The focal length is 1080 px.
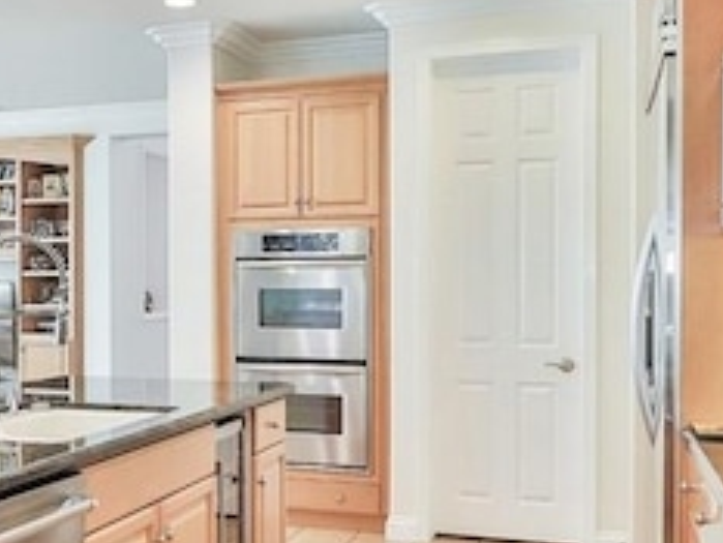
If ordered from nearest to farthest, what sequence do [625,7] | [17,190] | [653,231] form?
[653,231] < [625,7] < [17,190]

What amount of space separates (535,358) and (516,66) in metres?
1.38

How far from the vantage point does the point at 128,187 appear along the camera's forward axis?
25.2ft

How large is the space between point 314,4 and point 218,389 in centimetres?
240

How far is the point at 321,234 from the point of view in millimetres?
5578

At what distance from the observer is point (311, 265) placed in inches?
219

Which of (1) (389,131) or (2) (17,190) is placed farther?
(2) (17,190)

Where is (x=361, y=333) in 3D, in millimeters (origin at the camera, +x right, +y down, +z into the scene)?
(-17, 319, 5528)

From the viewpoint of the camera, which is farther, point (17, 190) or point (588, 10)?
point (17, 190)

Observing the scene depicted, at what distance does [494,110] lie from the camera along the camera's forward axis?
548 centimetres

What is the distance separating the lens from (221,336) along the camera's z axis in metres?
5.65

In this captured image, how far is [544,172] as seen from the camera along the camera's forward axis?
5.41 metres

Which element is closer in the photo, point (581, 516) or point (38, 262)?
point (581, 516)

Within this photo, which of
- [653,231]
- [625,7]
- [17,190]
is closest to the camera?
[653,231]

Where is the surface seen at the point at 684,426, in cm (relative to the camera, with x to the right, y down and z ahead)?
(77, 39, 283)

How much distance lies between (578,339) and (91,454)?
3.50 meters

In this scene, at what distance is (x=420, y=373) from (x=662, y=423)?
238 cm

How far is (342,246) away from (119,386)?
2.11 m

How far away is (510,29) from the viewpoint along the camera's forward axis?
534cm

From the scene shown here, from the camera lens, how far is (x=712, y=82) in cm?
292

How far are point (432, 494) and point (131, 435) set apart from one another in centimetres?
324

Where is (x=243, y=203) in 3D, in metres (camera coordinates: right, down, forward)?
(-0.63, -0.35, 5.67)

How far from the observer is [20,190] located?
764cm
